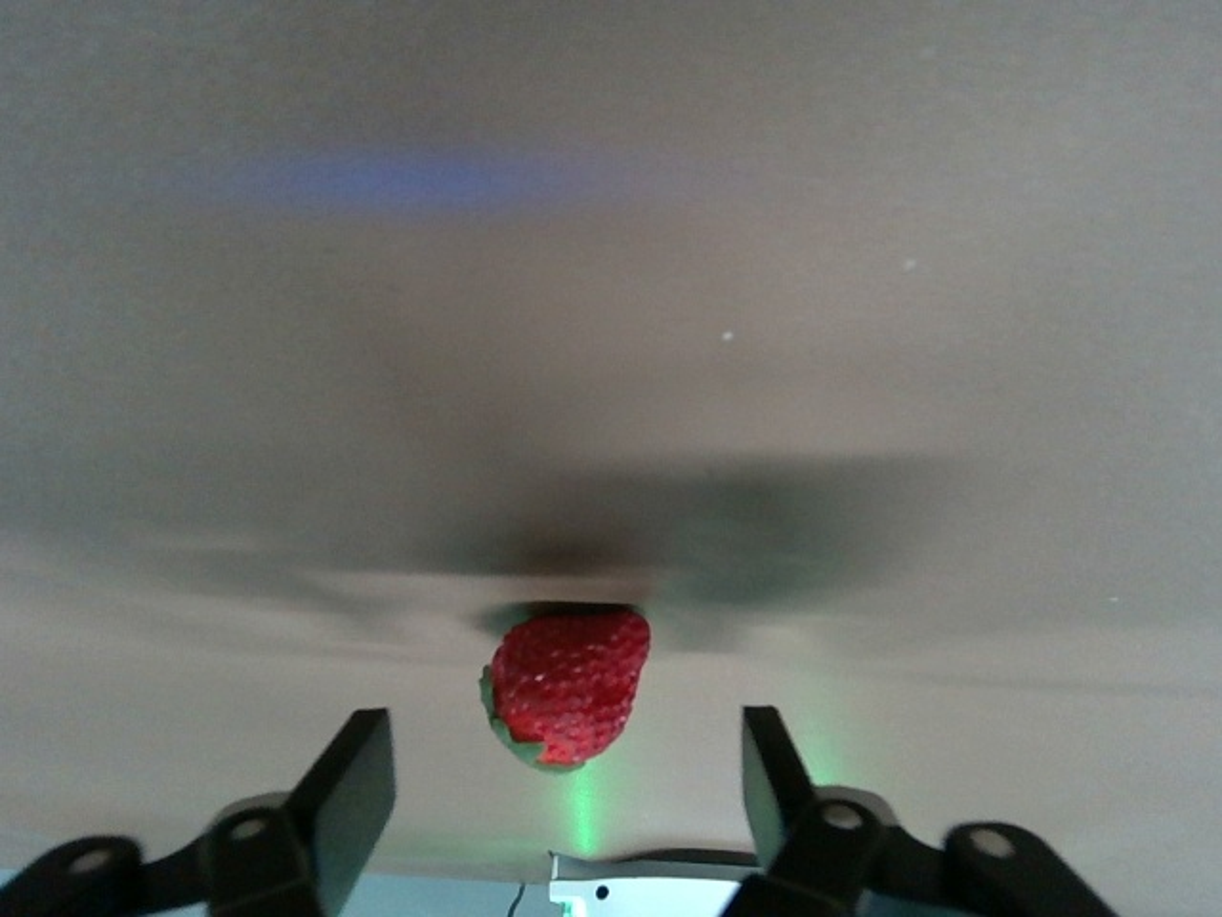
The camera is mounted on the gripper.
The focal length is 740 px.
- the red strawberry at pixel (562,677) grip opening: 3 cm
- the red strawberry at pixel (562,677) depth from viewpoint: 15 cm
